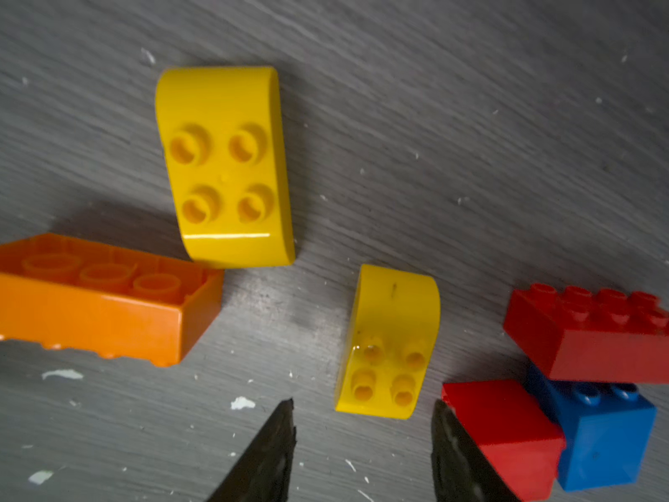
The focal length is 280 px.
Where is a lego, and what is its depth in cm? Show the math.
Location: (389, 344)
Endpoints: (347, 336), (431, 354)
Size in pixels = sqrt((431 - 347)**2 + (354 - 336)**2) = 86 px
Physical size ~ 3.3 cm
Distance = focal length * physical size / size in pixels = 280 * 3.3 / 86 = 10.7 cm
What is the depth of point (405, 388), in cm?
10.9
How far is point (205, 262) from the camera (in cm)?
9.4
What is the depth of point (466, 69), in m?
0.098
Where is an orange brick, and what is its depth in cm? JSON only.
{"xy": [79, 300], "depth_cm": 8.1}
